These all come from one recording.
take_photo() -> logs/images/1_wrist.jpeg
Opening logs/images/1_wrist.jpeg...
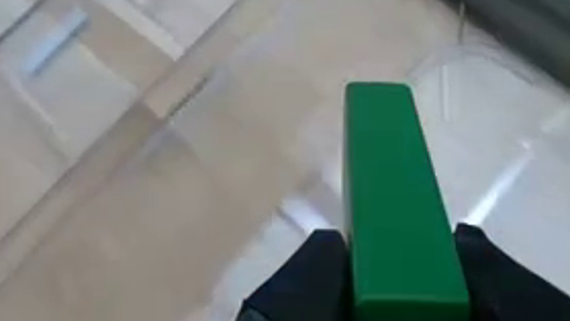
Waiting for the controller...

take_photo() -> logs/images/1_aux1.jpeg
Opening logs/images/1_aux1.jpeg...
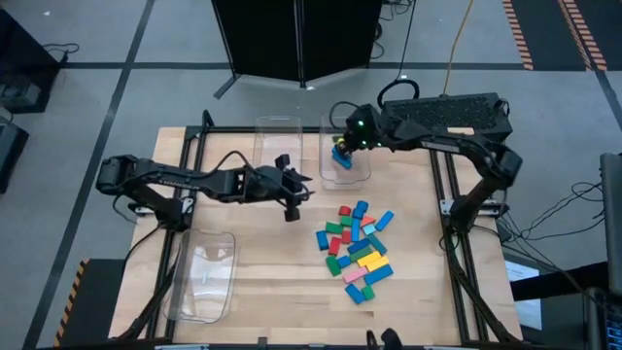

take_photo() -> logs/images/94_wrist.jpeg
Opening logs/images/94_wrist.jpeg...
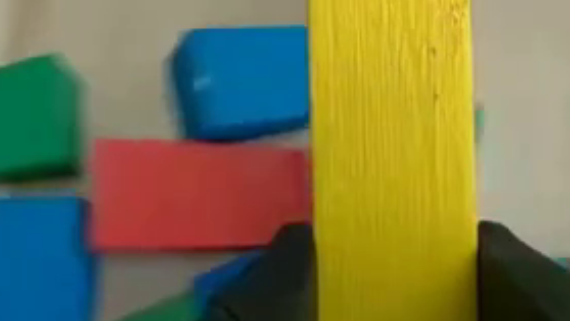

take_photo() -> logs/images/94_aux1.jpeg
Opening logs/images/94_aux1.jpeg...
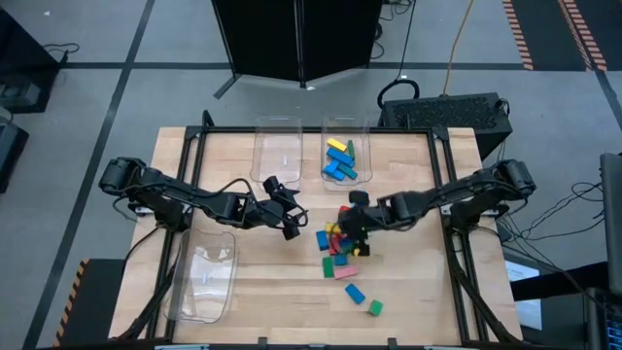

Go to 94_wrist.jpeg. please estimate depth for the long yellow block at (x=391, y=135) 3.9 in
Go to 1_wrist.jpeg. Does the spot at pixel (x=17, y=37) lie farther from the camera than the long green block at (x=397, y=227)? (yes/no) yes
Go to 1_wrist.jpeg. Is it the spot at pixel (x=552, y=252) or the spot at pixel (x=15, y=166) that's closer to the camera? the spot at pixel (x=552, y=252)
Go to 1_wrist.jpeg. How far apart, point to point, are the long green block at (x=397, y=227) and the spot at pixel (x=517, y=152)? 6.1 in
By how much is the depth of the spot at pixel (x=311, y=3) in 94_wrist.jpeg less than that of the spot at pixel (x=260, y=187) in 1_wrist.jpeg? 6.2 in
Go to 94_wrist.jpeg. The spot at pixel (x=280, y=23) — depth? 8.5 in
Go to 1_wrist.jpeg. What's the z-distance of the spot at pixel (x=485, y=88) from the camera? 9.9 in
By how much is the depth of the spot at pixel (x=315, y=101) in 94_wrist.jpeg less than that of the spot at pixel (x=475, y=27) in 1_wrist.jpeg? 6.3 in
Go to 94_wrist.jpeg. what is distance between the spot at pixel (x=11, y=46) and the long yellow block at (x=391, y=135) 6.1 in
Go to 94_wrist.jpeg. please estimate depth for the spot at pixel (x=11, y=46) 8.3 in
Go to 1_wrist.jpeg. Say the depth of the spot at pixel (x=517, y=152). 9.5 in
